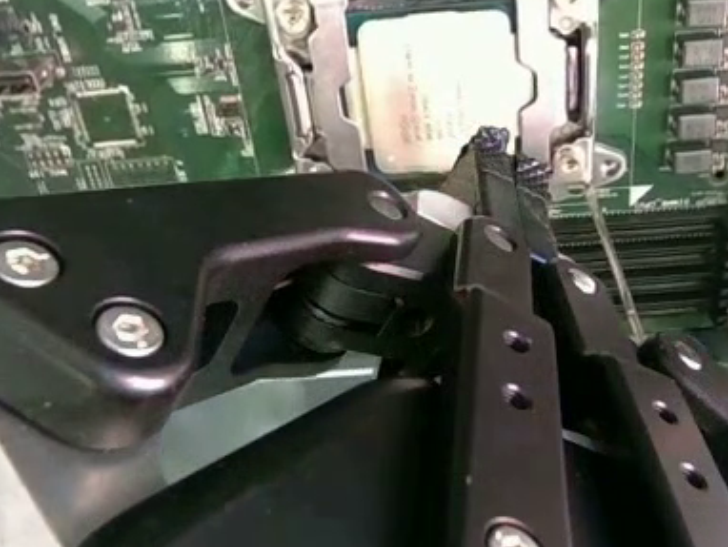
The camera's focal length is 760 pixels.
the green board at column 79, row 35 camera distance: 202 millimetres
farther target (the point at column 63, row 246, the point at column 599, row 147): the point at column 599, row 147
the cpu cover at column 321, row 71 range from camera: 195 millimetres
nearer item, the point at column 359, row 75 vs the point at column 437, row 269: the point at column 437, row 269
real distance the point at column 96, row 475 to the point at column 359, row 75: 142 millimetres
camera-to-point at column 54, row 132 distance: 219 millimetres
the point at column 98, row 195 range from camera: 88 millimetres
